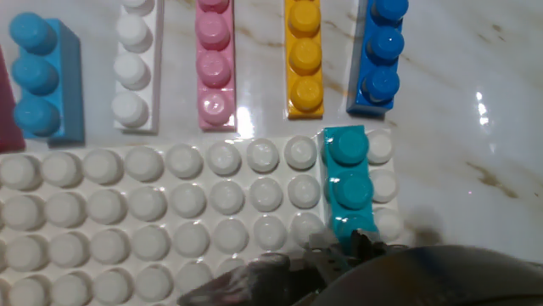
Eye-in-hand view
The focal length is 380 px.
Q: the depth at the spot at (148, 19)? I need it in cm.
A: 33.0 cm
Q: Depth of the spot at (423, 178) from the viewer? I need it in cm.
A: 35.3 cm
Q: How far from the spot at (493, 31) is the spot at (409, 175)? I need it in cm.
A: 15.7 cm
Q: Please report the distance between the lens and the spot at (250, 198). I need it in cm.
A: 31.0 cm
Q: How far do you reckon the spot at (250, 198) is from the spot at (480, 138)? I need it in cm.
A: 22.0 cm
